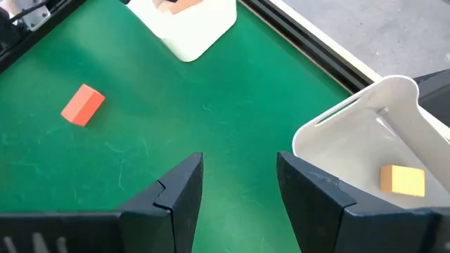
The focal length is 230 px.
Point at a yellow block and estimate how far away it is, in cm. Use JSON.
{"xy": [402, 178], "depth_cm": 24.4}
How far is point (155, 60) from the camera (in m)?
0.39
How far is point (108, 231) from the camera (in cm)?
3.5
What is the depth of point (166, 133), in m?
0.35
